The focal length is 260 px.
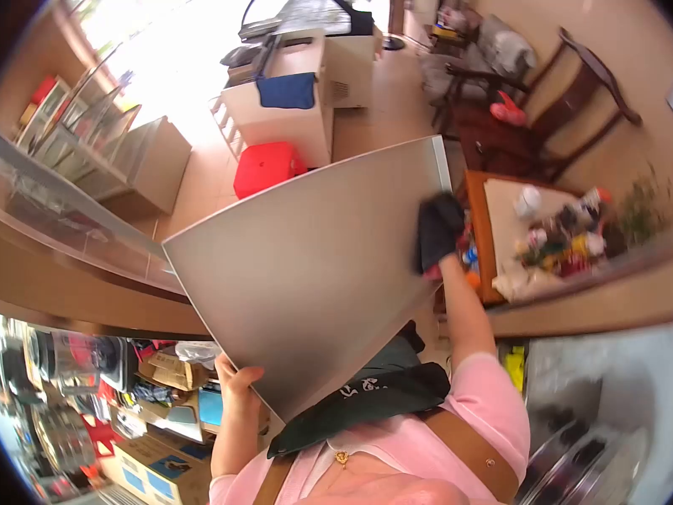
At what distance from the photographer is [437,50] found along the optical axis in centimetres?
173.0

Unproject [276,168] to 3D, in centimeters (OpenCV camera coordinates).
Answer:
(-31.4, -43.6, 126.3)

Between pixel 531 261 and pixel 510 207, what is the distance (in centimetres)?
29.2

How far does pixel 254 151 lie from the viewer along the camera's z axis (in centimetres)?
123.8

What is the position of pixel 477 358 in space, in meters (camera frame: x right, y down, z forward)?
(0.198, 0.150, 0.304)

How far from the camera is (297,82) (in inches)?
37.58

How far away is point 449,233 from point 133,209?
2216 mm

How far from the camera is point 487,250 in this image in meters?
0.777

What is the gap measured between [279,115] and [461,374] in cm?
127.1

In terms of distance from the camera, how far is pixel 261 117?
44.69 inches

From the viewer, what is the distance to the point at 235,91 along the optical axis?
100.1 centimetres

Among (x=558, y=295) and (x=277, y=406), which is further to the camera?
(x=558, y=295)

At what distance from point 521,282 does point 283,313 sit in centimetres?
65.7

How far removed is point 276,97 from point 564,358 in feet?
4.863

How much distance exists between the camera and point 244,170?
4.097 ft

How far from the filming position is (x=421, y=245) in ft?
1.837

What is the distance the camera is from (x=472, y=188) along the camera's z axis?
0.854 metres

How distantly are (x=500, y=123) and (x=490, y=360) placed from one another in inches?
58.11

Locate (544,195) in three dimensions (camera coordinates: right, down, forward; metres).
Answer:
(1.024, -0.296, 0.952)
